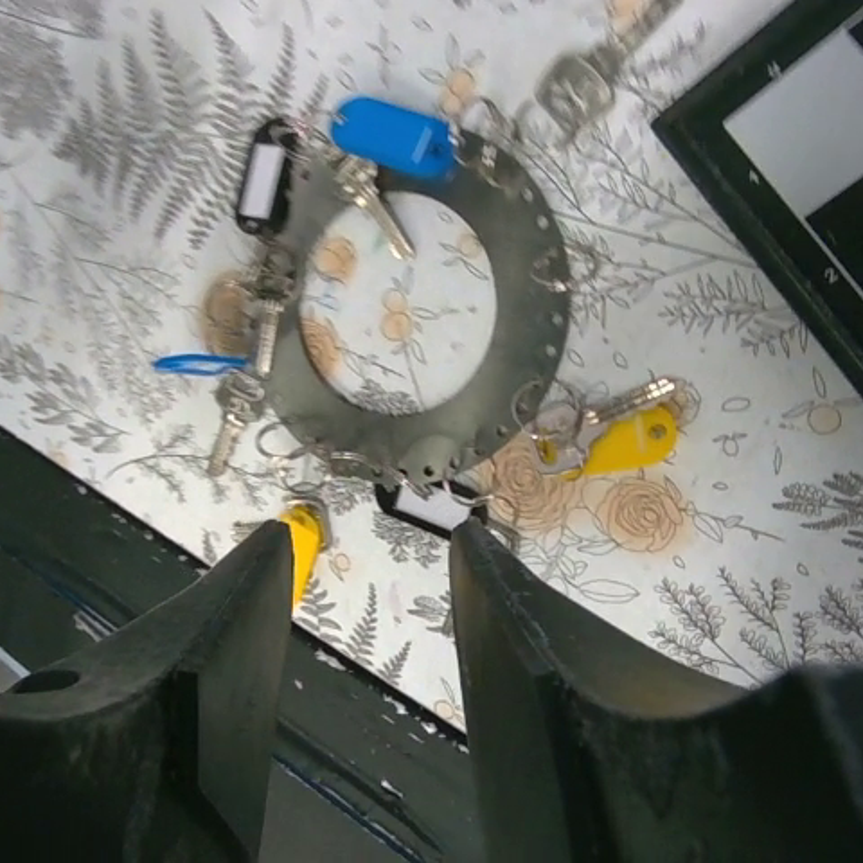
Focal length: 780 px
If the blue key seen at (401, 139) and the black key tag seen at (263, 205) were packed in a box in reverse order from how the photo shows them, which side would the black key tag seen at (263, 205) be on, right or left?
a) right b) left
a)

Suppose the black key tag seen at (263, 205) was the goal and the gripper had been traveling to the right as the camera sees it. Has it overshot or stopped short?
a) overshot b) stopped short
a)

